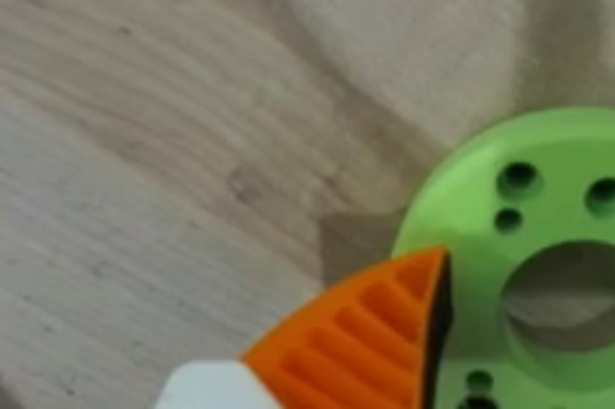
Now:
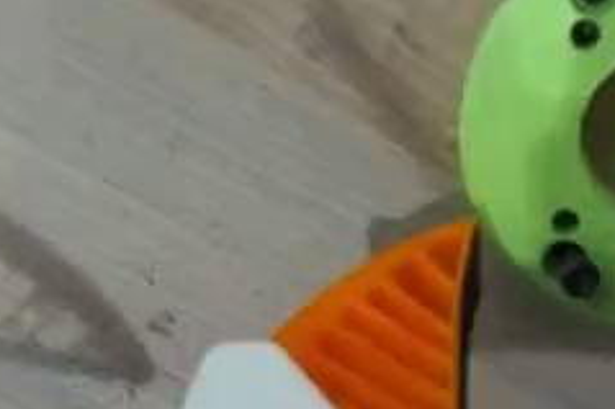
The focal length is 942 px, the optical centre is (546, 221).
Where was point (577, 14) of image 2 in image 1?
[502, 201]
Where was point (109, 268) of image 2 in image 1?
[28, 378]
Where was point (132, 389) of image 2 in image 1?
out of view
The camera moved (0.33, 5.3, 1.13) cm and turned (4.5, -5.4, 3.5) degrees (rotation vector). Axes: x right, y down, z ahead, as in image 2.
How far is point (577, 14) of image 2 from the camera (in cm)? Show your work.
Same point in image 1: (502, 201)
Lens distortion: small
Without the rotation = (502, 201) rotated by (-4.5, 5.4, -3.5) degrees = (592, 275)
Parallax in y = 275 − 14 = 261 px
Pixels from centre = 275 − 221 = 54 px
Depth = (focal length × move down − pixels from centre × move ahead) ÷ parallax = (942 × 5.3 − 54 × 1.13) ÷ 261 = (4992.6 − 61.02) ÷ 261 = 4931.58 ÷ 261 = 18.9 cm
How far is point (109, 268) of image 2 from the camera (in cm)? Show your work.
Same point in image 1: (28, 378)
Lens distortion: small
Without the rotation = (28, 378) rotated by (-4.5, 5.4, -3.5) degrees = (143, 474)
Parallax in y = 474 − 268 = 206 px
Pixels from centre = 474 − 221 = 253 px
Depth = (focal length × move down − pixels from centre × move ahead) ÷ parallax = (942 × 5.3 − 253 × 1.13) ÷ 206 = (4992.6 − 285.89) ÷ 206 = 4706.71 ÷ 206 = 22.8 cm
